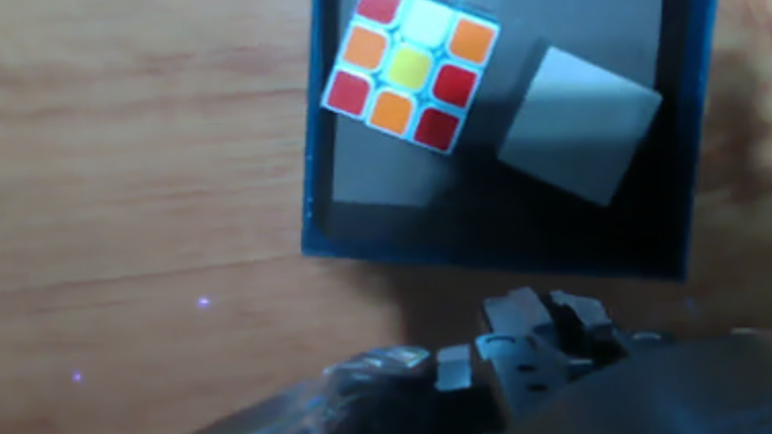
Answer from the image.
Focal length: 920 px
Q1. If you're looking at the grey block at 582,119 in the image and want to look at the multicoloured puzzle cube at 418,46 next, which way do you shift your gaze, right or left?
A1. left

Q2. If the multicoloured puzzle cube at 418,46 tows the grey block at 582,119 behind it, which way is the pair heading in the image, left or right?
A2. left

